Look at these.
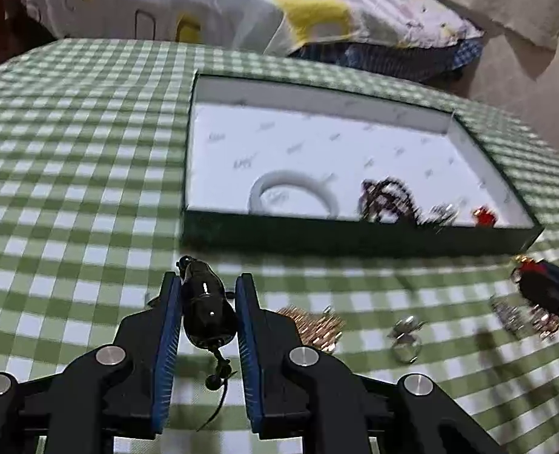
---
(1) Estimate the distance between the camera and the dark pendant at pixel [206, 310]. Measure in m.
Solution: The depth is 0.111 metres.
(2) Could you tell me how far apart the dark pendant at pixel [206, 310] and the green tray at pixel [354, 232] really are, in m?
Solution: Estimated: 0.154 metres.
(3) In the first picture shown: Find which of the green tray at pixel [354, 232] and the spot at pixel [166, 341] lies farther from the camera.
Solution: Probably the green tray at pixel [354, 232].
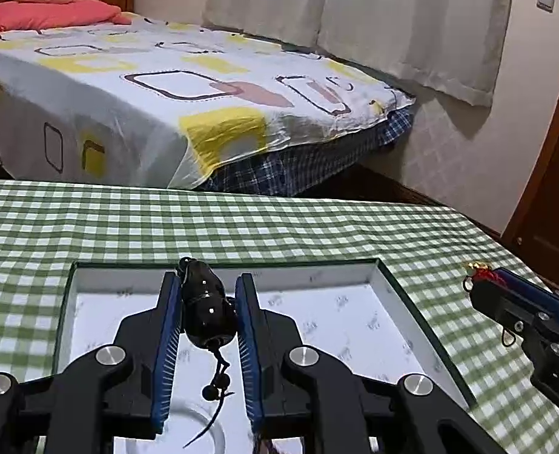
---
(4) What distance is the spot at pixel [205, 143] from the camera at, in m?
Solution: 0.579 metres or so.
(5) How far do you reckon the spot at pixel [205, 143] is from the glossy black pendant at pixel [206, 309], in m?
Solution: Somewhere around 0.501 metres.
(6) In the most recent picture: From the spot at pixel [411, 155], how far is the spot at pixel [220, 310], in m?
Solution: 1.835 metres or so.
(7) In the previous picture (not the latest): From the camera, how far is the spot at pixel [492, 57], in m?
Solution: I'd estimate 1.474 metres.
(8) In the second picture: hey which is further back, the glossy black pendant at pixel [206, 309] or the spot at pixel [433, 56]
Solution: My answer is the spot at pixel [433, 56].
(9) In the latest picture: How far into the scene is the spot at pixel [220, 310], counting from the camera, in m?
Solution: Roughly 0.114 metres from the viewpoint.
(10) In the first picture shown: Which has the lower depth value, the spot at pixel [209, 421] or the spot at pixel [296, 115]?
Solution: That would be the spot at pixel [209, 421].
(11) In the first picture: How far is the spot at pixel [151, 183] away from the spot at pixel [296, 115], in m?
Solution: Somewhere around 0.190 metres.
